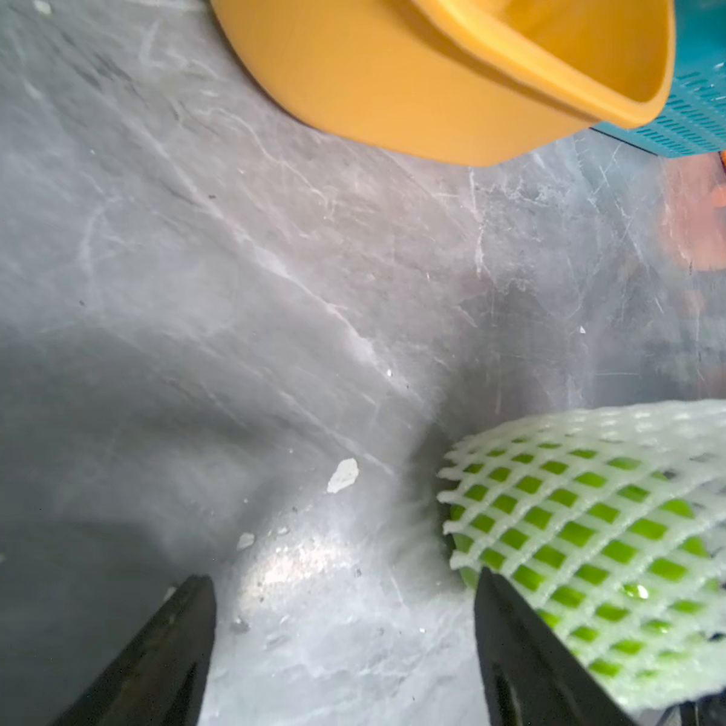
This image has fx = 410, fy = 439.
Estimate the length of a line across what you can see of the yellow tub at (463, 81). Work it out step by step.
Actual size ≈ 12.9 cm
Edges: (259, 82), (670, 82)
Size in the image = 670 - 259 = 411 px
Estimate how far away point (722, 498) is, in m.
0.11
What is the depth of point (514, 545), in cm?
13.0
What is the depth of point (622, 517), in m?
0.11
